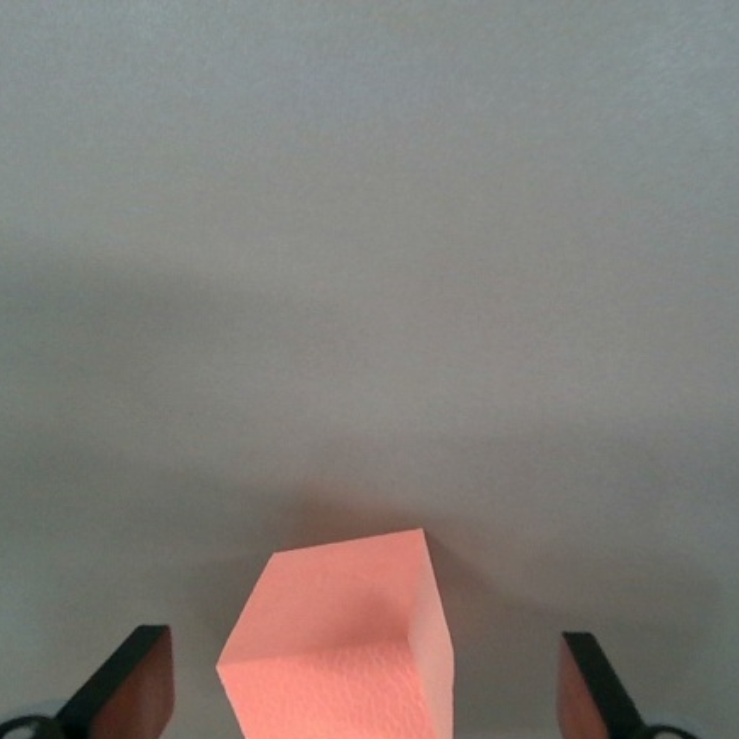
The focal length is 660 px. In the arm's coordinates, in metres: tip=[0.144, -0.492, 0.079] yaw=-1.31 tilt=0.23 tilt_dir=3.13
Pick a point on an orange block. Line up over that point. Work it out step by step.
Orange block: at (345, 668)
Going straight down, the gripper lands at: (371, 637)
Offset right in the picture ≈ -0.006 m
Offset up in the picture ≈ -0.006 m
Picture right, in the arm's axes = (cos(yaw), sin(yaw)) = (cos(-1.31), sin(-1.31)) = (0.258, -0.966)
Picture up, in the arm's axes = (-sin(yaw), cos(yaw)) = (0.966, 0.258)
Move = offset right × picture right + offset up × picture up = -0.006 × (0.258, -0.966) + (-0.006) × (0.966, 0.258) = (-0.007, 0.004) m
New position = tip + move = (0.144, -0.492) + (-0.007, 0.004) = (0.137, -0.488) m
Distance to move = √((-0.007)² + 0.004²) = 0.008 m
Lined up before the move (within 0.02 m)? 0.008 < 0.02, so yes
